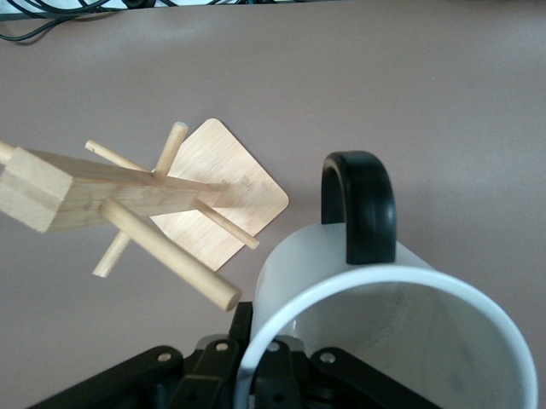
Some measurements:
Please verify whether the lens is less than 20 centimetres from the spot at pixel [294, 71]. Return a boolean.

false

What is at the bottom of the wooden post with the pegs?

A flat wooden base with rounded corners is at the bottom of the post.

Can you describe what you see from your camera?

I'm looking down at a plain greyish-brown surface with a wooden stand that has several pegs sticking out of its post. A white mug with a black handle is close to the camera, by my black gripper. Some dark cables are visible at the top left.

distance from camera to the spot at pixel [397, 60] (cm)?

~45.5 centimetres

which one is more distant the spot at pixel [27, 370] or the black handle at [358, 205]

the spot at pixel [27, 370]

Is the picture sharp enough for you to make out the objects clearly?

Yes, the objects are clear enough to make out, though the image is a little soft and grainy.

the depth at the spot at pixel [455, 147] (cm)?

~45.8 centimetres

